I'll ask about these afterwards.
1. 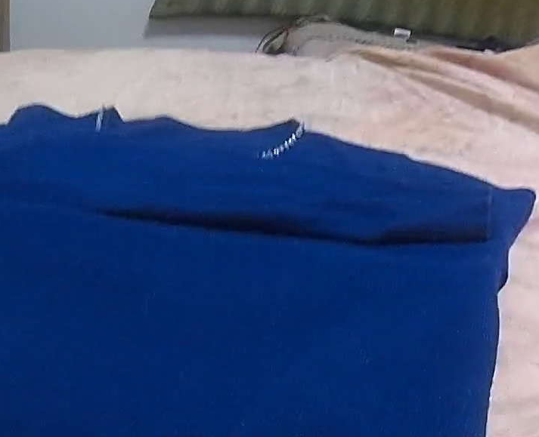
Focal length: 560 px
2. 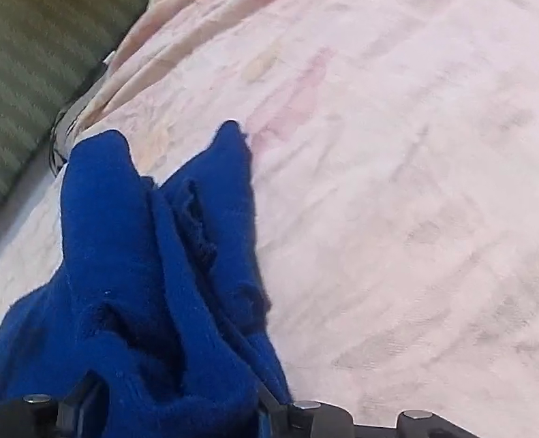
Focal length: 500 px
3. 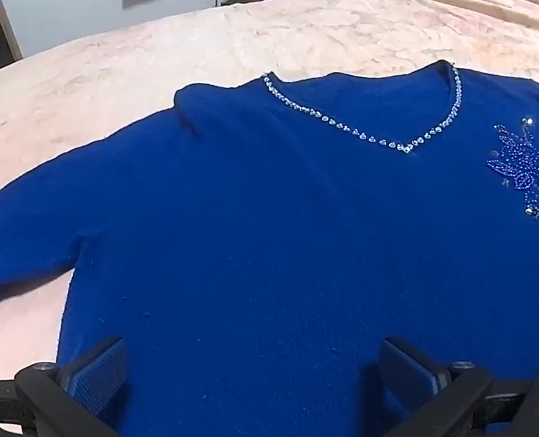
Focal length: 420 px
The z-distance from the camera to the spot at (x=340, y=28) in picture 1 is 138 centimetres.
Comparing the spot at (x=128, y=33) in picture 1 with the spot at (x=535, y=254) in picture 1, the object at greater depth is the spot at (x=128, y=33) in picture 1.
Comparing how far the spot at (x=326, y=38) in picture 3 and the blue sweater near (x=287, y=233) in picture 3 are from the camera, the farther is the spot at (x=326, y=38) in picture 3.
